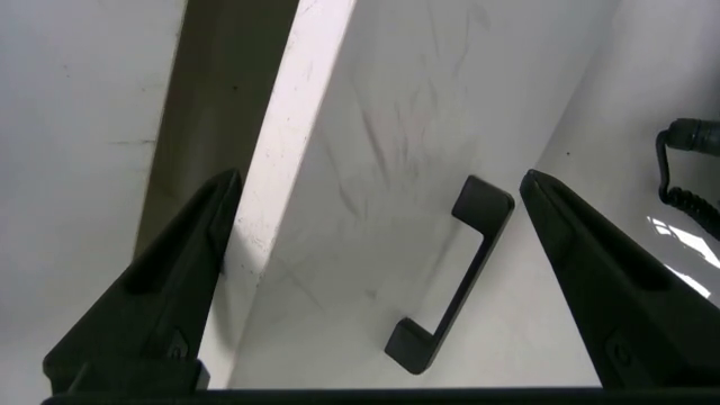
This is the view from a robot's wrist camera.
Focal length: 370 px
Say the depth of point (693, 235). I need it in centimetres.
18.9 cm
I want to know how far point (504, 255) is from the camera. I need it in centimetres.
24.6 cm
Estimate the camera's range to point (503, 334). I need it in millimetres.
246 mm
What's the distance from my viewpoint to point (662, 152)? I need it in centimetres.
19.3 cm
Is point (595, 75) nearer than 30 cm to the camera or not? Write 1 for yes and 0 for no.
1
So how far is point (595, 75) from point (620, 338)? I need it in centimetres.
18.0 cm
